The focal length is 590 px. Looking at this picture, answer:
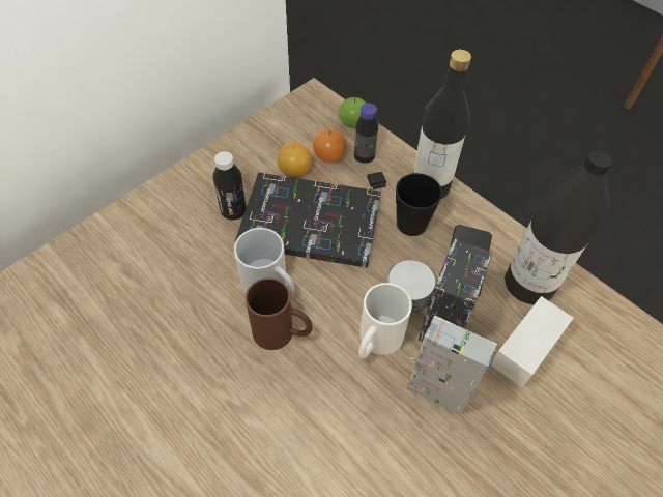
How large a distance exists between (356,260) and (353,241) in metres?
0.039

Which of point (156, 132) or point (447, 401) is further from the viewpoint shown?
point (156, 132)

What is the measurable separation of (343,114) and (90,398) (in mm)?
697

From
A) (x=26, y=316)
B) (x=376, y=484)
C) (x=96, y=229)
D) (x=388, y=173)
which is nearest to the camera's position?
(x=376, y=484)

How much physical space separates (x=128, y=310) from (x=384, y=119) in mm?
1431

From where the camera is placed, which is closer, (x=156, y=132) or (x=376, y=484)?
(x=376, y=484)

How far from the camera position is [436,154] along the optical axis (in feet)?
3.373

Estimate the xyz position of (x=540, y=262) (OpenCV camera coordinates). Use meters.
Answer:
(0.320, 0.021, 0.911)

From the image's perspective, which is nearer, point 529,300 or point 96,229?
point 529,300

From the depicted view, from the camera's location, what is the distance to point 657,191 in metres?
2.010

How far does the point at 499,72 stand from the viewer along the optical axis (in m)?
2.342

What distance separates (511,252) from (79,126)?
811 millimetres

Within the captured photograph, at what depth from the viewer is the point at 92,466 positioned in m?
0.844

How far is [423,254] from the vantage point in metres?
1.059

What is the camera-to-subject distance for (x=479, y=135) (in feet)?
7.041

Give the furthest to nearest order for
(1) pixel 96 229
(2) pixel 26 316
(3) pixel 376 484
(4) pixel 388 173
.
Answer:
(4) pixel 388 173
(1) pixel 96 229
(2) pixel 26 316
(3) pixel 376 484

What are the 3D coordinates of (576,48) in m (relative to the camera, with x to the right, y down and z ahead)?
(1.004, -0.822, 2.438)

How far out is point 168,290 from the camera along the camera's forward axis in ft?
3.307

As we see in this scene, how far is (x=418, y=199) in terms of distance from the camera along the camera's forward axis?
1.082 metres

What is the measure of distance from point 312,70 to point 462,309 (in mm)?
1704

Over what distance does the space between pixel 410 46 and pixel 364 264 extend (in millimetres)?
1657

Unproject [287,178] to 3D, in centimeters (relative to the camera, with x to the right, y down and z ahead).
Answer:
(-8.4, -13.3, 112.9)

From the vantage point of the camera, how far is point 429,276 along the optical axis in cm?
99.1
